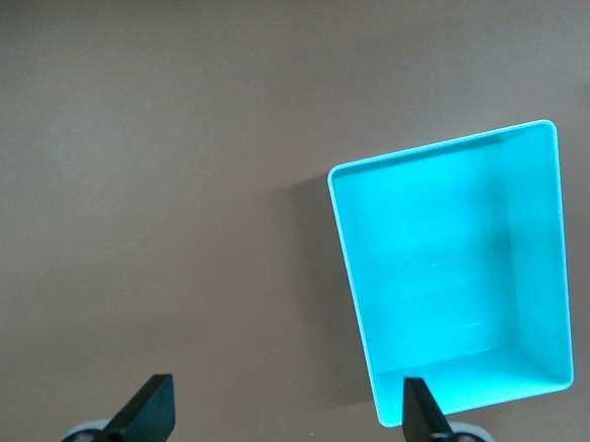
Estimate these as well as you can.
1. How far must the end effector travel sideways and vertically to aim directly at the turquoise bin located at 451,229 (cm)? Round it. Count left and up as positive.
[-19, 4]
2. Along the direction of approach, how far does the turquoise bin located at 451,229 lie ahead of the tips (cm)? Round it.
36
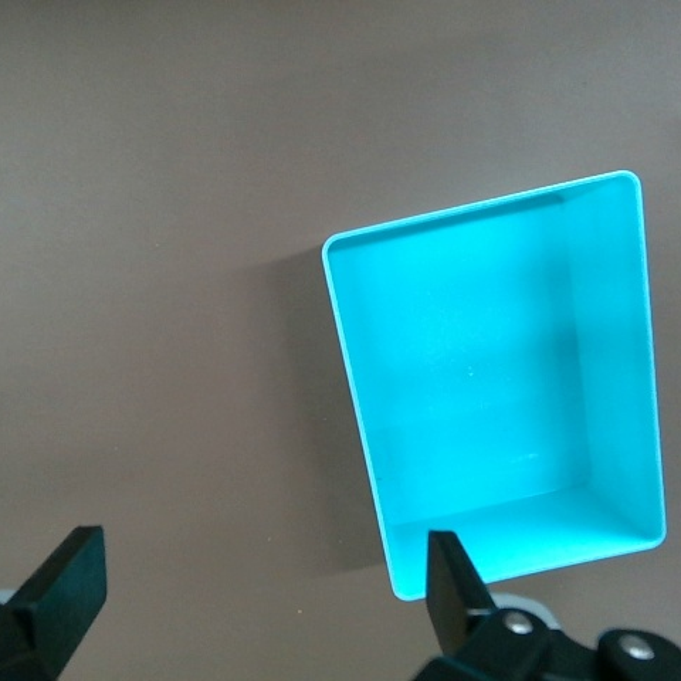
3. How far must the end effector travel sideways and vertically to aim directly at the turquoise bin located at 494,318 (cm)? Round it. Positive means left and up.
[-19, 4]
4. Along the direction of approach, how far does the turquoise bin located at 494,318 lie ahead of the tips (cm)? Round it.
36
